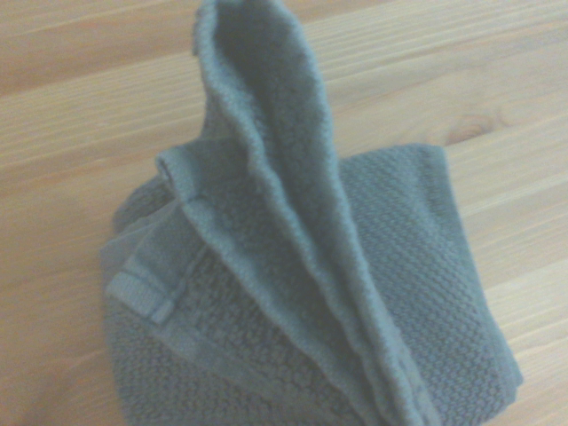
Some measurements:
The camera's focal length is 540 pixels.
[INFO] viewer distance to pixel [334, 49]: 35.3 cm
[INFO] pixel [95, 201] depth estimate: 31.1 cm
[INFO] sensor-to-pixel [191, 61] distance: 33.7 cm
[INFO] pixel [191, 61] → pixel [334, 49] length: 9.3 cm
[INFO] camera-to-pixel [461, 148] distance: 35.3 cm
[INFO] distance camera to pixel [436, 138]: 35.1 cm
